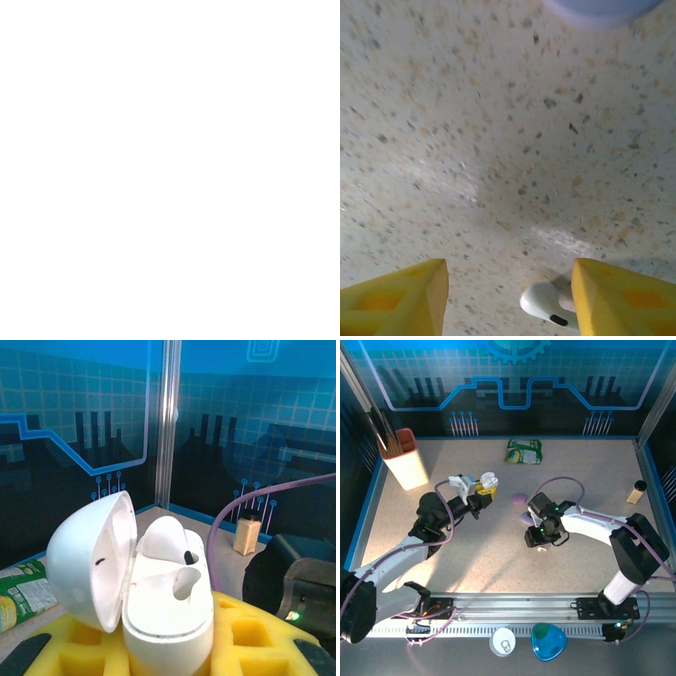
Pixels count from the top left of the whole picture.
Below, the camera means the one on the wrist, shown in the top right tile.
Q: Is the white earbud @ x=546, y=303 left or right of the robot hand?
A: Right
